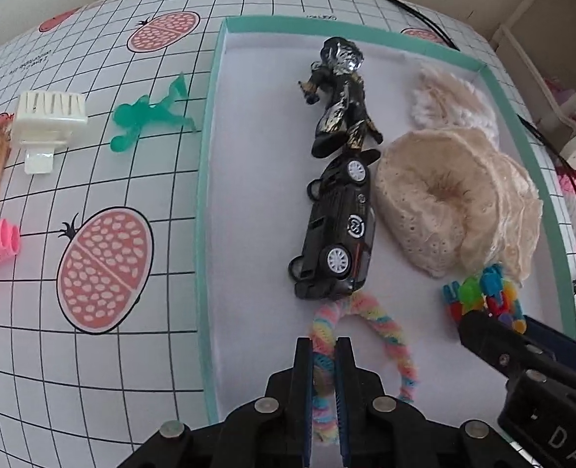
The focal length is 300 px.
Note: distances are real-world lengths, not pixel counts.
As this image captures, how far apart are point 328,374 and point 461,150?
12.9 centimetres

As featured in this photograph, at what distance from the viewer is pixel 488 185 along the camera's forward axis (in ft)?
0.424

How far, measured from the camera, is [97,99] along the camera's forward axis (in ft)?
0.585

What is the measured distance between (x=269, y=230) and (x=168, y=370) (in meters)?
0.086

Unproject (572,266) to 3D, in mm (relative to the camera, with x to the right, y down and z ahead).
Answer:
(250, 20, 178)

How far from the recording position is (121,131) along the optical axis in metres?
0.170

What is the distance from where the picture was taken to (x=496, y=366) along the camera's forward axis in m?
0.089

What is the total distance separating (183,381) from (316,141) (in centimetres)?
13.7

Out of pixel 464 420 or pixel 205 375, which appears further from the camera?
pixel 464 420

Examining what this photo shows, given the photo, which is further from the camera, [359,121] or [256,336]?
[359,121]

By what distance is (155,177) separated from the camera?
161 mm

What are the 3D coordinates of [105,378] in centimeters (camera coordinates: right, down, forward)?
(-9.6, 7.0, 12.2)

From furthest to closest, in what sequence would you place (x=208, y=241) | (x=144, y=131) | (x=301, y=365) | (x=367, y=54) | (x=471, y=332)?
(x=367, y=54) > (x=144, y=131) > (x=208, y=241) > (x=471, y=332) > (x=301, y=365)

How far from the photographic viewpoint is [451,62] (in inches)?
8.27

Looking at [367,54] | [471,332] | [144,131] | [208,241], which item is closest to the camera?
[471,332]

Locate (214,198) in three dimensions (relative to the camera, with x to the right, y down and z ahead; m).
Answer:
(-0.039, -0.019, 0.156)

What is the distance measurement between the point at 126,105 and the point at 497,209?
0.222m

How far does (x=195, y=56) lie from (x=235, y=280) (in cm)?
17.8

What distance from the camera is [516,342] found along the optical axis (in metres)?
0.084

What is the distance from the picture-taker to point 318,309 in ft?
0.466

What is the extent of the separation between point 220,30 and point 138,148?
0.095 metres

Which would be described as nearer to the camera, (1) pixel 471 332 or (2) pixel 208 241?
(1) pixel 471 332

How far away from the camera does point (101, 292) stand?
0.136 m
